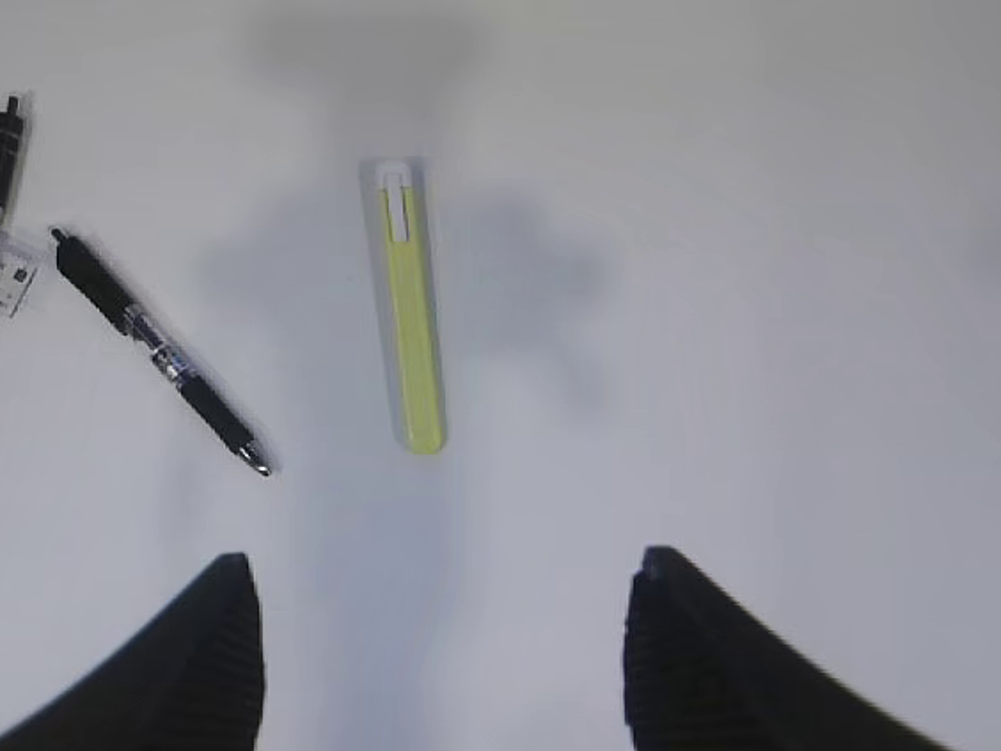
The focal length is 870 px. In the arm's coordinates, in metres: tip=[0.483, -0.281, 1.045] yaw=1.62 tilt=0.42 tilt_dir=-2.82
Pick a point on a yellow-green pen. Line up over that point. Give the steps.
Yellow-green pen: at (409, 276)
Going straight down, the gripper lands at: (495, 436)
Offset right in the image: about -0.037 m
Offset up in the image: about 0.070 m
Image right, in the arm's axes = (cos(yaw), sin(yaw)) = (cos(1.62), sin(1.62)) = (-0.049, 0.999)
Image up, in the arm's axes = (-sin(yaw), cos(yaw)) = (-0.999, -0.049)
Move = offset right * image right + offset up * image up = -0.037 * (-0.049, 0.999) + 0.070 * (-0.999, -0.049) = (-0.068, -0.040) m
Target = tip + move = (0.483, -0.281) + (-0.068, -0.040) = (0.415, -0.321) m
Distance to move = sqrt((-0.068)^2 + (-0.040)^2) = 0.079 m
Lined up before moving (within 0.02 m)? 0.079 >= 0.02, so no
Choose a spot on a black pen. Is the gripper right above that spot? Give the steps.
Black pen: at (77, 261)
Going straight down, the gripper lands at: (495, 436)
Offset right in the image: about -0.185 m
Offset up in the image: about 0.077 m
Image right, in the arm's axes = (cos(yaw), sin(yaw)) = (cos(1.62), sin(1.62)) = (-0.049, 0.999)
Image up, in the arm's axes = (-sin(yaw), cos(yaw)) = (-0.999, -0.049)
Move = offset right * image right + offset up * image up = -0.185 * (-0.049, 0.999) + 0.077 * (-0.999, -0.049) = (-0.068, -0.189) m
Target = tip + move = (0.483, -0.281) + (-0.068, -0.189) = (0.415, -0.470) m
Distance to move = sqrt((-0.068)^2 + (-0.189)^2) = 0.201 m
Lined up (within 0.02 m)? 0.201 >= 0.02, so no
